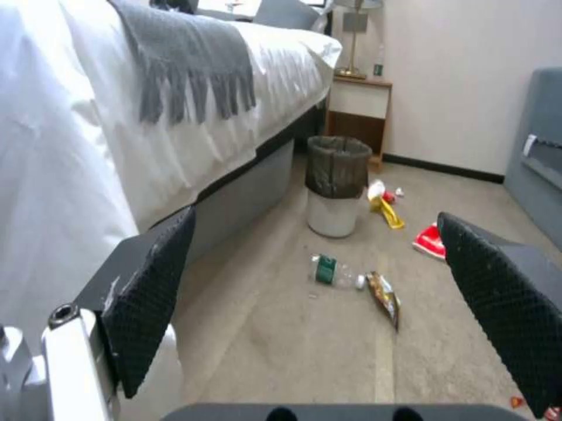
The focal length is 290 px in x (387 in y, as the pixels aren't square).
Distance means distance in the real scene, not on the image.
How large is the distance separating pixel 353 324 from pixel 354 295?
10.6 centimetres

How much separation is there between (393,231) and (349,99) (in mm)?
813

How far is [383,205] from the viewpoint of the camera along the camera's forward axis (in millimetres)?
1298

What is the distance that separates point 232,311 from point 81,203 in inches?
17.81

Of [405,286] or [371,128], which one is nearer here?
[405,286]

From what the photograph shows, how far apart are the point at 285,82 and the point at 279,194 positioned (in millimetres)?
402

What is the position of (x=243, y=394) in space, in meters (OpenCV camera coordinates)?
(-0.073, 0.268, 0.562)

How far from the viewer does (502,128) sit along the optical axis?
1803 millimetres

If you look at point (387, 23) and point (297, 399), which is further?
point (387, 23)

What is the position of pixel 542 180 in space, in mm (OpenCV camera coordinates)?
(1284, -119, 1384)

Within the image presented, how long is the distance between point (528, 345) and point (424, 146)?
2.16m

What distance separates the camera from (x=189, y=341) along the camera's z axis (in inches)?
25.51

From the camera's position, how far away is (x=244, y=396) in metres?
0.56

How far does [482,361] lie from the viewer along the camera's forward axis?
2.219 ft

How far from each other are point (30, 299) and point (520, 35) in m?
2.32

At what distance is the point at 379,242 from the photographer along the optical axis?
1112 mm

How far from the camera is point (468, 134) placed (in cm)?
187.6

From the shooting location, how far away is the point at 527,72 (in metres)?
1.69

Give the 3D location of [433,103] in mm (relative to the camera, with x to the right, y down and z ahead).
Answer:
(1020, -549, 1889)

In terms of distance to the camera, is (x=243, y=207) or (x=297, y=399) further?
(x=243, y=207)

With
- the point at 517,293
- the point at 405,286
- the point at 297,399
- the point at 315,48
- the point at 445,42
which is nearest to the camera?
the point at 517,293

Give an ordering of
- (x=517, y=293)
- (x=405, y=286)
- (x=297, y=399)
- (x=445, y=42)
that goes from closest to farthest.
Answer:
(x=517, y=293), (x=297, y=399), (x=405, y=286), (x=445, y=42)

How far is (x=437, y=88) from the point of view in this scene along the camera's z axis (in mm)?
1858
